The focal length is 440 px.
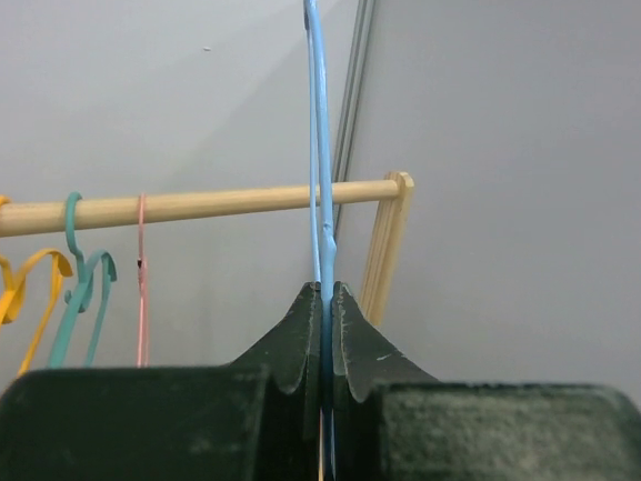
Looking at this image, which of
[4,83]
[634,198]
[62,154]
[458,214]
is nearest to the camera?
[4,83]

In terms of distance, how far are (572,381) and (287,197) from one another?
2.203ft

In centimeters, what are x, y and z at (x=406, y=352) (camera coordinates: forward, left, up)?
(106.2, -21.0, -27.5)

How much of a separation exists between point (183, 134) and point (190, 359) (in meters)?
0.504

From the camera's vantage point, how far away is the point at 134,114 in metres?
0.684

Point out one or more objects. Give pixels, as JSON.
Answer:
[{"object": "blue hanger", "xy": [324, 192]}]

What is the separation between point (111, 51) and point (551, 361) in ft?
3.036

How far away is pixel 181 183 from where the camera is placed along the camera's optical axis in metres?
0.792

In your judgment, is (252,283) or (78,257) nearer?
(78,257)

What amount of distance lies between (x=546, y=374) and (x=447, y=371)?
21.8 cm

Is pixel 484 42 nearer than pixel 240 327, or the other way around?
pixel 484 42

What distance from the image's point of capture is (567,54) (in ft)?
2.338

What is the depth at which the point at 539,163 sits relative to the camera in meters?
0.776

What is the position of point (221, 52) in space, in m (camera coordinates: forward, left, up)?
(0.751, 0.172, 0.327)

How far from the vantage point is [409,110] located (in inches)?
36.94

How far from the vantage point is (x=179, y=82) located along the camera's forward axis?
2.354 ft

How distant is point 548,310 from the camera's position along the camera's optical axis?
81.3 cm

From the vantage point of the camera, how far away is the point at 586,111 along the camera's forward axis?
0.709 meters
